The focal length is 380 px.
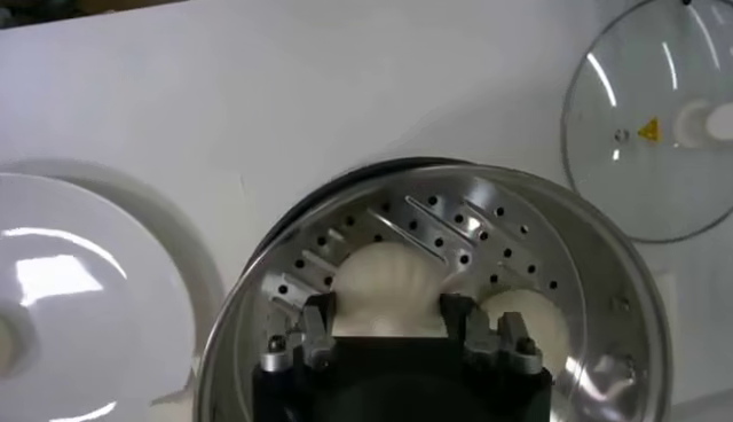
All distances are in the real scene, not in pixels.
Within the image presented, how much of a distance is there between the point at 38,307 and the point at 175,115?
0.805ft

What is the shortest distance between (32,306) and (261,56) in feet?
1.148

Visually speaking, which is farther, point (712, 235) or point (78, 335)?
point (712, 235)

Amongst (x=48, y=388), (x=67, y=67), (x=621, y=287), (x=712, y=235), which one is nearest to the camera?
(x=621, y=287)

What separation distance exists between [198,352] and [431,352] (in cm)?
34.9

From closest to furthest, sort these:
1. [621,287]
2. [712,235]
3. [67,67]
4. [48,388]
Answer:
[621,287], [67,67], [48,388], [712,235]

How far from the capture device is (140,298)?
39.9 cm

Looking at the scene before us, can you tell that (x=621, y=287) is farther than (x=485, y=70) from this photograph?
No

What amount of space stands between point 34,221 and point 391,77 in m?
0.389

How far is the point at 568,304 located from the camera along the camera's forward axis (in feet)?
1.008

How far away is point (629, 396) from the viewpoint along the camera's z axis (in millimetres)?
269

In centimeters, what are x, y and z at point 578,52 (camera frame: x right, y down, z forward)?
(24.1, -18.9, 43.7)

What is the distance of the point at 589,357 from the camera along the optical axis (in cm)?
31.0

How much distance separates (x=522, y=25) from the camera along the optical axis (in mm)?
424

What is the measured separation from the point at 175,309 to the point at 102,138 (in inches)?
7.40

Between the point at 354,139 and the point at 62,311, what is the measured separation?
0.356 metres

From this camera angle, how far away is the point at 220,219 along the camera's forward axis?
407 millimetres

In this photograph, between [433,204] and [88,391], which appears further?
[88,391]

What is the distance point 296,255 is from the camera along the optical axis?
0.883ft

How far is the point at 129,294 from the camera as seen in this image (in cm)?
39.8

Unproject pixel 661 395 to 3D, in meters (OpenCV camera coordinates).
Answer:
(0.193, 0.119, 0.249)

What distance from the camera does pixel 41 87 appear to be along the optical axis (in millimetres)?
365

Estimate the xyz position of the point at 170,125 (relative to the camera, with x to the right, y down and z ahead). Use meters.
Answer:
(-0.205, -0.092, 0.386)
